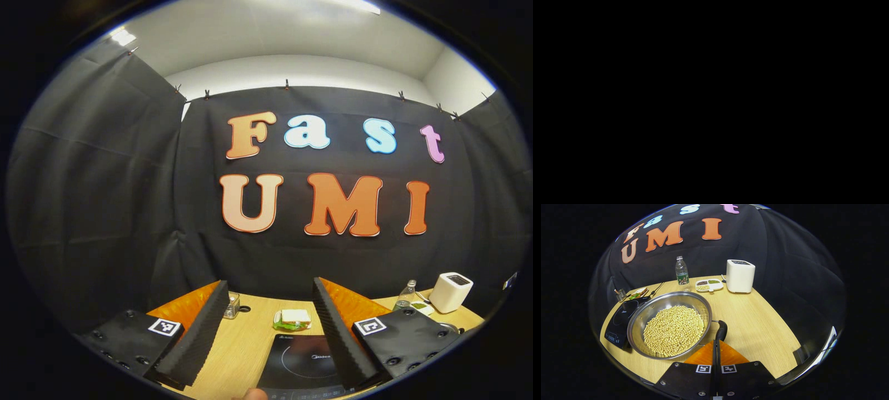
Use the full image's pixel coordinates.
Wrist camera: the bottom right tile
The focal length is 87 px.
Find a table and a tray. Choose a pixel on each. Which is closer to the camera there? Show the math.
Table: pixel (758, 326), depth ≈ 24.6 cm
Tray: pixel (708, 285), depth ≈ 47.3 cm
Comparison: 24.6 < 47.3
Closer: table
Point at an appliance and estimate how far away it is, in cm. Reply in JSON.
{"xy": [740, 276], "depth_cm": 35.6}
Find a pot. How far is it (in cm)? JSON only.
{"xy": [671, 327], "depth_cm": 23.3}
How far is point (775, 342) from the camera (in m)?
0.188
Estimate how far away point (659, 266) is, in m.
0.568
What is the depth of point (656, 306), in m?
0.284
